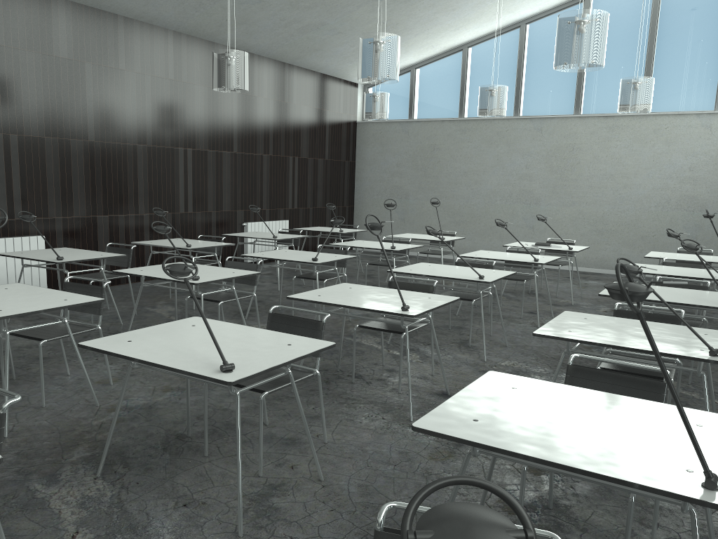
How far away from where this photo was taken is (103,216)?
7513 millimetres

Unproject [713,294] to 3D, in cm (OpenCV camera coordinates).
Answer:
(254, 18, 446)

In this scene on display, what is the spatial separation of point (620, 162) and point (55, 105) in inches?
318

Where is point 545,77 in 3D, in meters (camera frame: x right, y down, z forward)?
(3.17, -3.26, 10.58)

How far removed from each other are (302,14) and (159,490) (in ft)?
24.1

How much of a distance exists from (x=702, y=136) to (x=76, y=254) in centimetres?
867

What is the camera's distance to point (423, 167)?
38.1ft

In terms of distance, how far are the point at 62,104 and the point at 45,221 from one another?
1.31 meters

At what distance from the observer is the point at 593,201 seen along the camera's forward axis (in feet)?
33.2

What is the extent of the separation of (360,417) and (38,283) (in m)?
4.76

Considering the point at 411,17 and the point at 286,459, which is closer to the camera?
the point at 286,459

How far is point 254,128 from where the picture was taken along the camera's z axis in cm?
968

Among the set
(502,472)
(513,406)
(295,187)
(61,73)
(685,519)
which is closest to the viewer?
(513,406)

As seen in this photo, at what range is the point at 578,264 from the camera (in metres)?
10.4

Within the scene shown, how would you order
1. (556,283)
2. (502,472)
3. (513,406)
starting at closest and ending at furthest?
(513,406) < (502,472) < (556,283)

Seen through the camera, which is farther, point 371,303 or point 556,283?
point 556,283

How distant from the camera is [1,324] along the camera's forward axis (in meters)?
3.30

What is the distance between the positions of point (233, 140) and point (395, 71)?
15.0ft

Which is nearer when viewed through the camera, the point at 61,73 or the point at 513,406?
the point at 513,406

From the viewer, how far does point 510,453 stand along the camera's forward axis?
5.73 feet

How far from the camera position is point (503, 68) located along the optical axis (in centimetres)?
1093

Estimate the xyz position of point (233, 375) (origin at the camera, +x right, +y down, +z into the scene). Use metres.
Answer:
(-0.47, 0.40, 2.33)

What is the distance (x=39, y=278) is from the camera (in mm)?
6838
